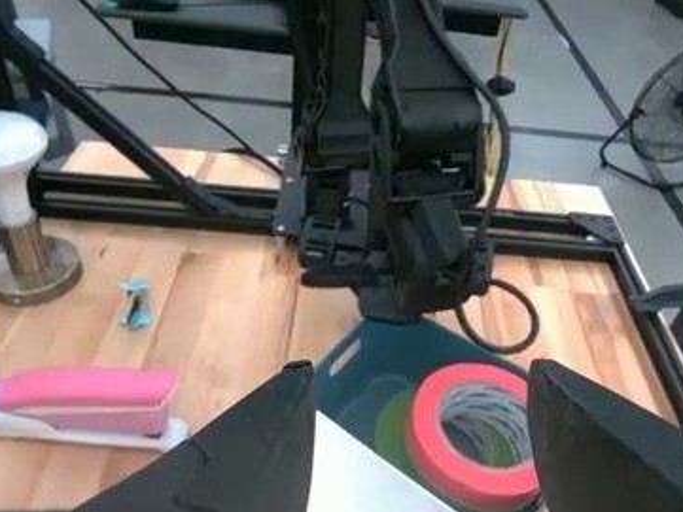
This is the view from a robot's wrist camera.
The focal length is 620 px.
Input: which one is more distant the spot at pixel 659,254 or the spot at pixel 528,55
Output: the spot at pixel 528,55
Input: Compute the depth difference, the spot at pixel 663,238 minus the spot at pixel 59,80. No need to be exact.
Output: around 1689 millimeters
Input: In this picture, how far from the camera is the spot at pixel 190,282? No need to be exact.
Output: around 686 millimeters
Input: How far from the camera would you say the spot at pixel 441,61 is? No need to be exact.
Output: around 436 millimeters
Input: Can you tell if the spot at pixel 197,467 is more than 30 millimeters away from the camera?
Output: yes
